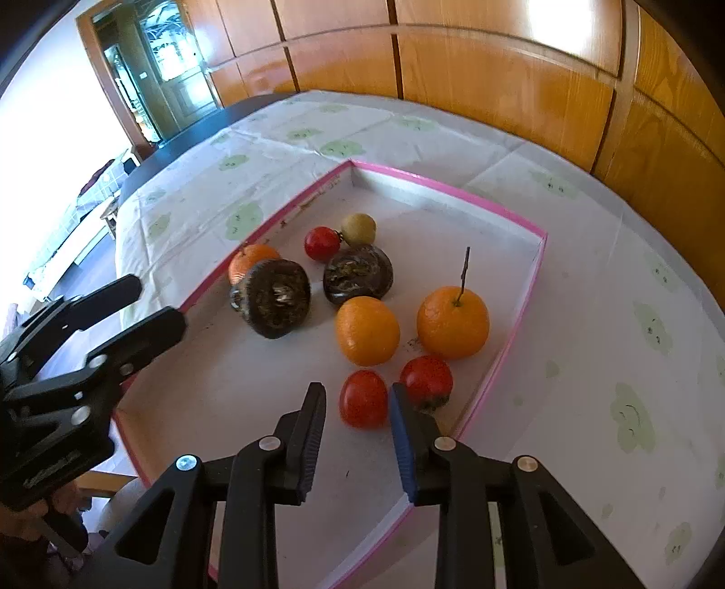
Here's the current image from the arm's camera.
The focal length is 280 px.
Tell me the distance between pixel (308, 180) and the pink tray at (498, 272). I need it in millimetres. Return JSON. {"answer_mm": 217}
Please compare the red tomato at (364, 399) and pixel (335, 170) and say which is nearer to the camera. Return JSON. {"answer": "red tomato at (364, 399)"}
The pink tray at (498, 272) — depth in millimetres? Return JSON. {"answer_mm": 182}
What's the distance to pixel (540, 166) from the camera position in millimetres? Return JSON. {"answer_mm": 253}
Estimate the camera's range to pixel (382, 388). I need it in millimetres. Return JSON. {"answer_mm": 137}
